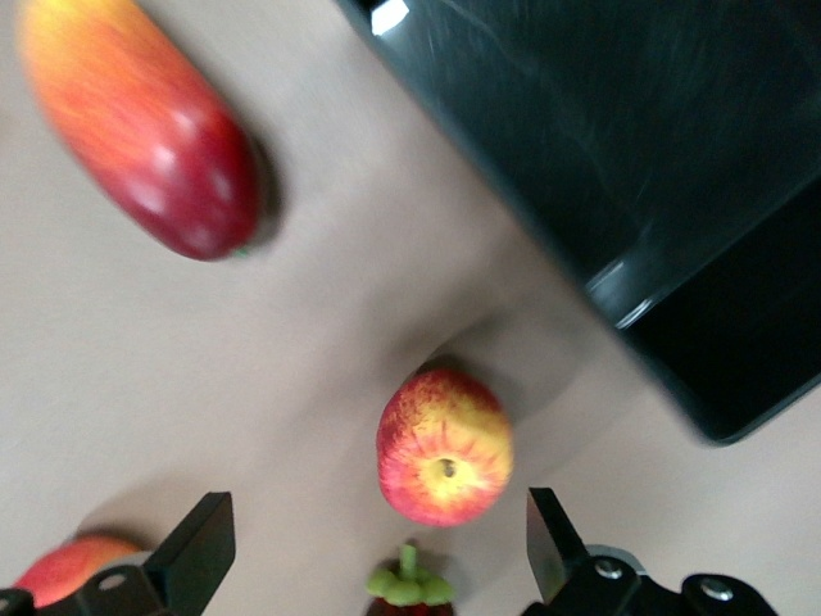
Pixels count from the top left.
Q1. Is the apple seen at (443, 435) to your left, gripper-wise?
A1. nope

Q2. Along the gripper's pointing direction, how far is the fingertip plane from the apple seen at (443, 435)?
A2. about 6.5 centimeters

